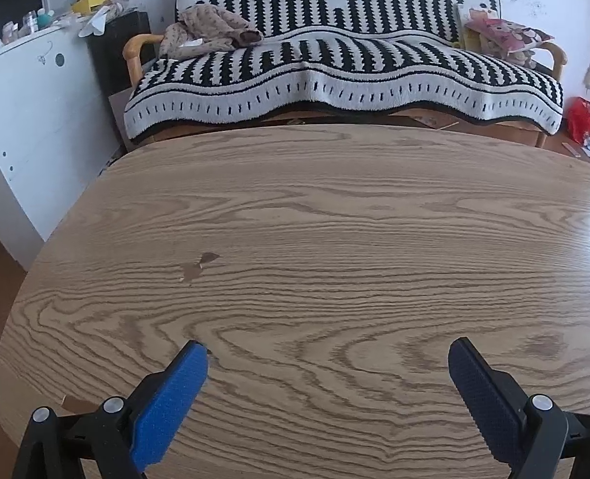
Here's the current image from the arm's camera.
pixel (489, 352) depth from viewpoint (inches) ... 7.2
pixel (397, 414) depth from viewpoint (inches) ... 6.5
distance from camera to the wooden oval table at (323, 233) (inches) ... 11.3
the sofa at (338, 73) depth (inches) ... 30.7
